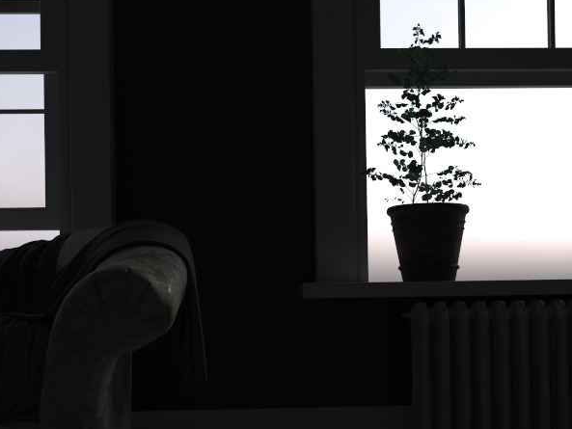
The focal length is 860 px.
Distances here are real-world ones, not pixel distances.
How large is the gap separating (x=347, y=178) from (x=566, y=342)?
1.21m

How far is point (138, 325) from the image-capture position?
91.8 inches

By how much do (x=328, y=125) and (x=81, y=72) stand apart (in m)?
1.15

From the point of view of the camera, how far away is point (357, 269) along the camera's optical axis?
3.97 meters

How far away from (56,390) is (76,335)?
0.52 ft

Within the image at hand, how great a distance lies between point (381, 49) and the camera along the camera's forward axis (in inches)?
160

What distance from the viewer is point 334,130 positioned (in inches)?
157

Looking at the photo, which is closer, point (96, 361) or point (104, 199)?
point (96, 361)

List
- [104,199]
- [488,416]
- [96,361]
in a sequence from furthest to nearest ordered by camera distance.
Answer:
[104,199], [488,416], [96,361]

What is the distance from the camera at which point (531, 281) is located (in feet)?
12.4

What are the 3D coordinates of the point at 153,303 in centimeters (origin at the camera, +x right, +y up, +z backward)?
(-36, -24, -232)

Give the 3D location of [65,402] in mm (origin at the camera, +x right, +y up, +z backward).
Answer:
(-605, -514, -2306)

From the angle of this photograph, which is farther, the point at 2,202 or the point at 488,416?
the point at 2,202

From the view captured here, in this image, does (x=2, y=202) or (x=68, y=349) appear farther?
(x=2, y=202)

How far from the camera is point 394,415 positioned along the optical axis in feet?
13.0

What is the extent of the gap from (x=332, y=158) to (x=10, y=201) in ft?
4.94

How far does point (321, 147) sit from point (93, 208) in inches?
42.4

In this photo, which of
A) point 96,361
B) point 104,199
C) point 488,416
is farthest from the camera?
point 104,199

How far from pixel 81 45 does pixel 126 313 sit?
6.54 feet

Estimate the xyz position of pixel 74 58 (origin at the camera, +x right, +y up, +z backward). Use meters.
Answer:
(-0.96, 0.70, -3.96)

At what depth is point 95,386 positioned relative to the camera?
2322mm

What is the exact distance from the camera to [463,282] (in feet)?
12.4

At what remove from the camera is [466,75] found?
4112 millimetres
